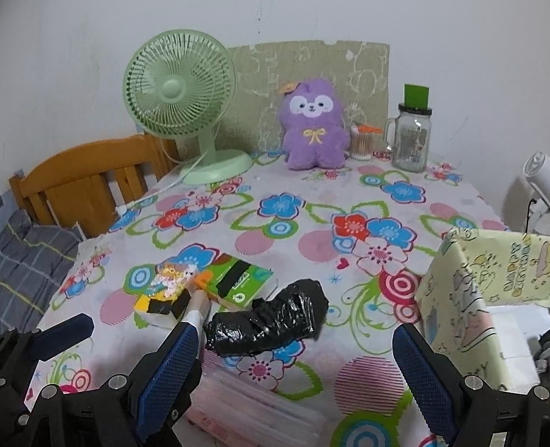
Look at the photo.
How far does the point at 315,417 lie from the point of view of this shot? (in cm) 16.3
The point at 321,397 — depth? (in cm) 17.7
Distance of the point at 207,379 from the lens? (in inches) 7.7
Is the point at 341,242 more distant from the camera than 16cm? yes
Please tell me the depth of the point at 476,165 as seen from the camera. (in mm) 607
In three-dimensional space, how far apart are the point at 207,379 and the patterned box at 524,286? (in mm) 320
